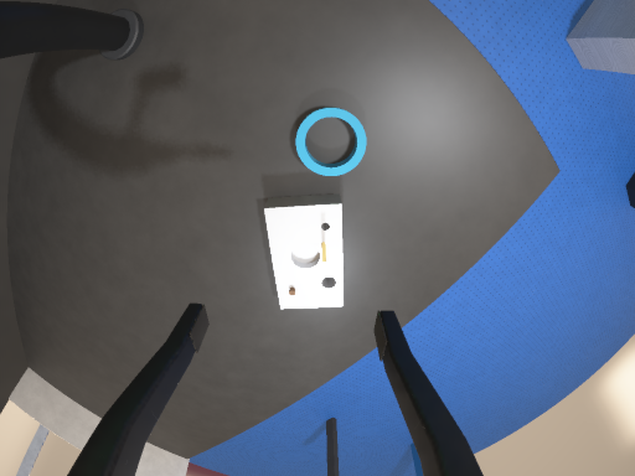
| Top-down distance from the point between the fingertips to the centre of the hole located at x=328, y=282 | 21.2 cm |
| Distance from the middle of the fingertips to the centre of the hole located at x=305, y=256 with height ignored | 15.5 cm |
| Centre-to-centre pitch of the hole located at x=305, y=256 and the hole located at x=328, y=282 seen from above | 6.7 cm |
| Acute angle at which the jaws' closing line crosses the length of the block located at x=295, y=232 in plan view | 85° |
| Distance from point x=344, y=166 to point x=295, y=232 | 12.5 cm |
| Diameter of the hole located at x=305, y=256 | 4.8 cm |
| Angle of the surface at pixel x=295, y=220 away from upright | 90° |
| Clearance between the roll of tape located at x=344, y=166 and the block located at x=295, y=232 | 3.8 cm |
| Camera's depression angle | 62° |
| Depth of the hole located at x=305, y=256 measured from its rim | 1.6 cm |
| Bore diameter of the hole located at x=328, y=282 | 2.6 cm |
